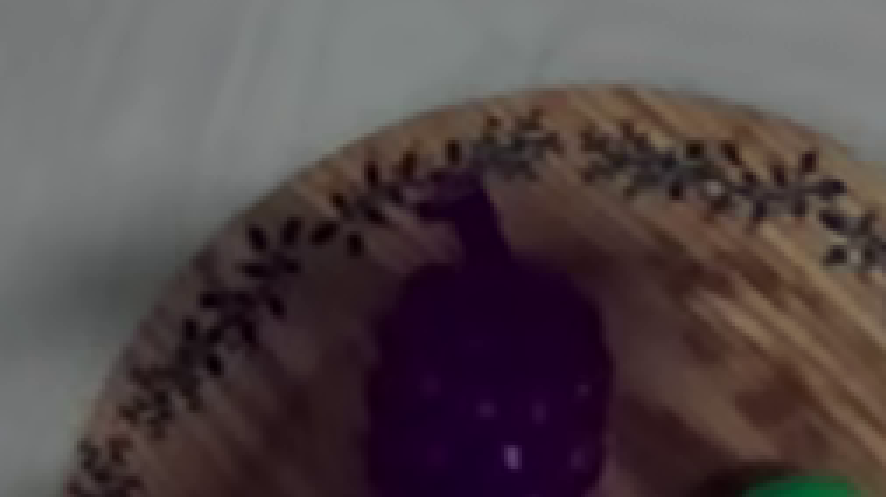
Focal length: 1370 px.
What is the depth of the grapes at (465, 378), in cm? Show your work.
Physical size ≈ 6.0 cm
Edges: (373, 362), (607, 403)
Size in pixels = √((607 - 373)² + (403 - 362)²) = 238 px
Distance = focal length · physical size / size in pixels = 1370 · 6.0 / 238 = 34.5 cm
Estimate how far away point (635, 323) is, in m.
0.38
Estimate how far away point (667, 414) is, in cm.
37.8
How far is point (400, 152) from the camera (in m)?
0.39
